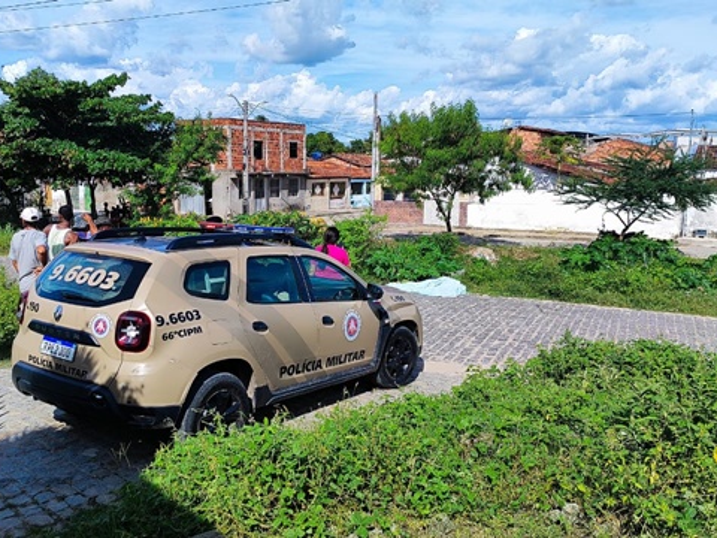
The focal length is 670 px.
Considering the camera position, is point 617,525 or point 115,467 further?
point 115,467

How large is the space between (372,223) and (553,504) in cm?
1301

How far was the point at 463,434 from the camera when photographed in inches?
180

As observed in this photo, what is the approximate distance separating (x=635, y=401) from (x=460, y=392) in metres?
1.33

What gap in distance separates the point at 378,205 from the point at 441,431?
42.1 meters

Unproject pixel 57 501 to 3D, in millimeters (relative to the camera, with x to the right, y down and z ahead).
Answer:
(-2020, 1561, 4394)

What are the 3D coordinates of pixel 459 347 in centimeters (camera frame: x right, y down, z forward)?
(141, 110, 960)

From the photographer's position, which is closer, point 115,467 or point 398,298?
point 115,467

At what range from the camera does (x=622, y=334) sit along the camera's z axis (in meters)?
10.8

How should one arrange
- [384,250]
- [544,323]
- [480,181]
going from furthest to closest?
[480,181]
[384,250]
[544,323]

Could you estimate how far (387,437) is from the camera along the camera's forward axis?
4343 mm

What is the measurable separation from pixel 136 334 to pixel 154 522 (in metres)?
1.48

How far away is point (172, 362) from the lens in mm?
4782

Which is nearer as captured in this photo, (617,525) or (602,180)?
(617,525)

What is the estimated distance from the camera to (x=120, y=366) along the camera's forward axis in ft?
15.4

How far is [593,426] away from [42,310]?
4122 millimetres

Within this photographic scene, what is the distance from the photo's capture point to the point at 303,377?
604 cm

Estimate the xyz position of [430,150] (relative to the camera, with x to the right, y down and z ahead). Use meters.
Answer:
(2.84, -4.69, 26.87)

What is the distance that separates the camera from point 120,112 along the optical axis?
2446 centimetres

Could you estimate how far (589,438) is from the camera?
4.39 m

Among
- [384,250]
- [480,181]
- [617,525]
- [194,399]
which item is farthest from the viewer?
[480,181]

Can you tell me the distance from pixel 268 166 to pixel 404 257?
3593 centimetres

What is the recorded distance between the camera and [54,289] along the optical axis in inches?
205
